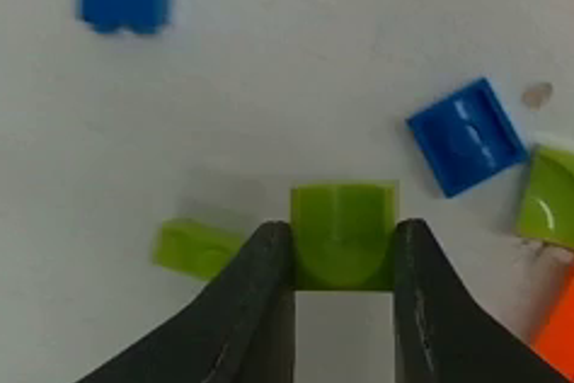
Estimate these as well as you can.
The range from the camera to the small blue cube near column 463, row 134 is 16.4 cm.
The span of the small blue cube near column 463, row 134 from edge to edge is 1.5 cm.
